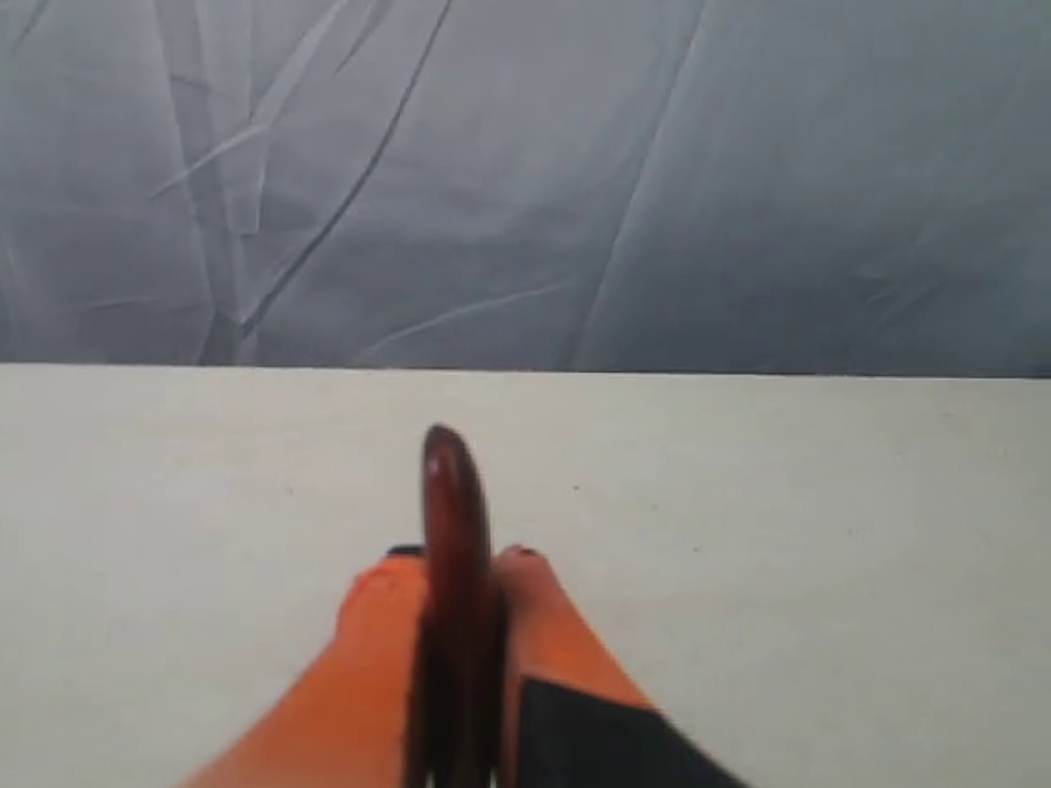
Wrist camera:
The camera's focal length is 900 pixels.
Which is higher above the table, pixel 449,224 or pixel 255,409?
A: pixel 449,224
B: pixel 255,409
A: pixel 449,224
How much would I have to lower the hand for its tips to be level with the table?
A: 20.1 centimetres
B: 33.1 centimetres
A: 20.1 centimetres
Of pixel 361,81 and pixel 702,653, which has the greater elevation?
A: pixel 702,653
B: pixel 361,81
B: pixel 361,81
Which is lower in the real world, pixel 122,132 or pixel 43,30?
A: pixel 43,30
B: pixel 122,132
B: pixel 122,132
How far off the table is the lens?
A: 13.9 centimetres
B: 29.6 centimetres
B: 29.6 centimetres
